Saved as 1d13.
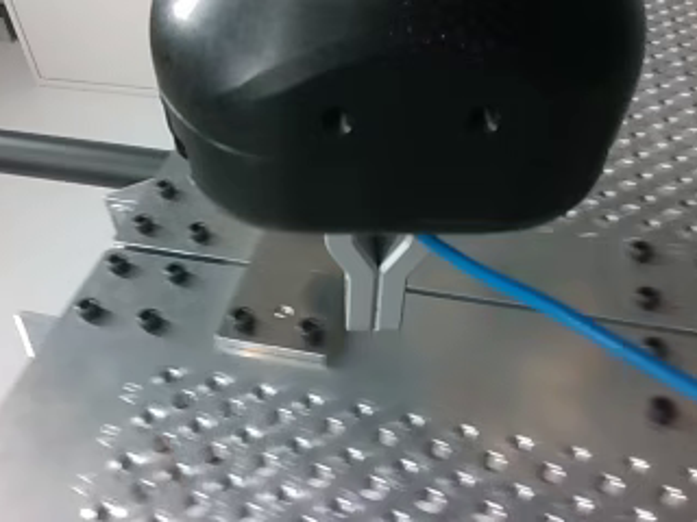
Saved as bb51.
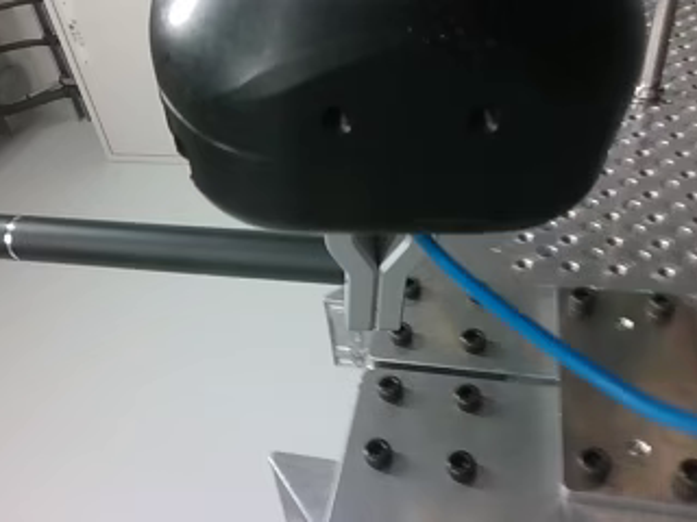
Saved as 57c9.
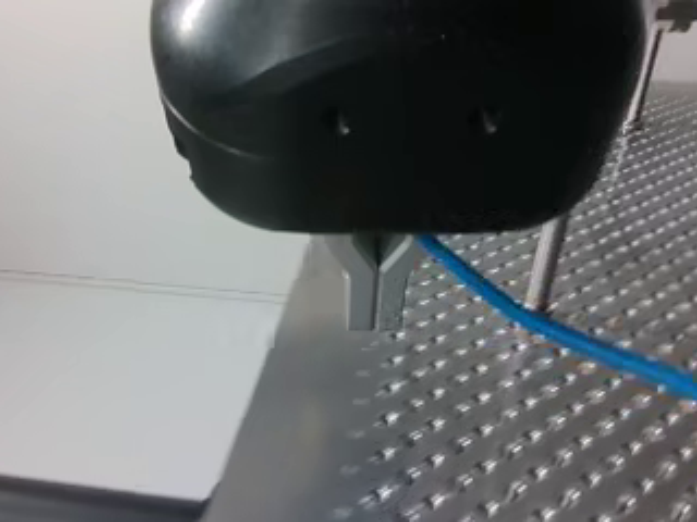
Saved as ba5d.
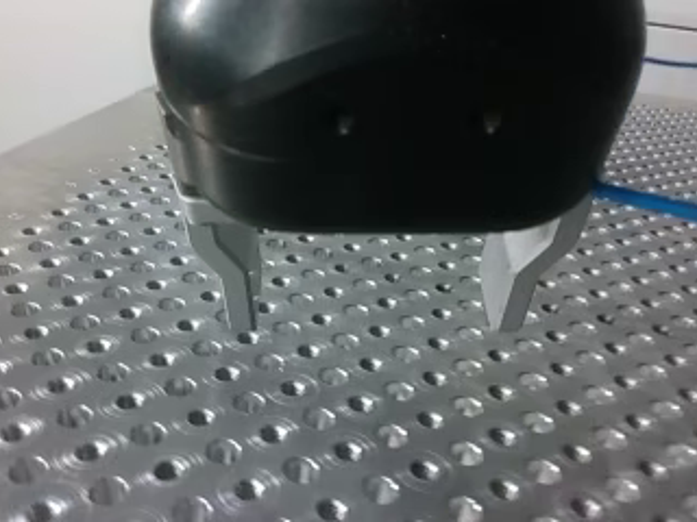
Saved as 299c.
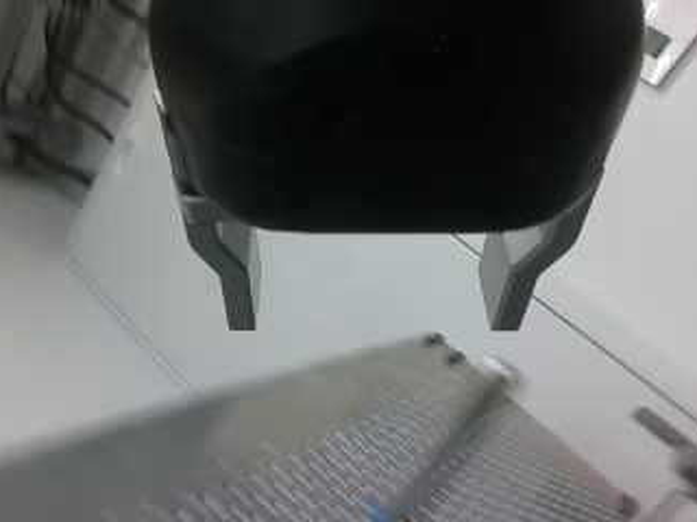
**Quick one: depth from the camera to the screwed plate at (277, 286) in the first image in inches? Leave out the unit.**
11.8

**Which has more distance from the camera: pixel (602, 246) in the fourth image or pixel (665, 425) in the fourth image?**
pixel (602, 246) in the fourth image

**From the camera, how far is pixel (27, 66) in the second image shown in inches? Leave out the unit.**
74.2

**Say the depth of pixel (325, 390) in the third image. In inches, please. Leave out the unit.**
11.7

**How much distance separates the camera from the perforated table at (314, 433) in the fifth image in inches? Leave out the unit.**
17.0

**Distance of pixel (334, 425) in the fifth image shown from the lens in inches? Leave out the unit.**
18.0

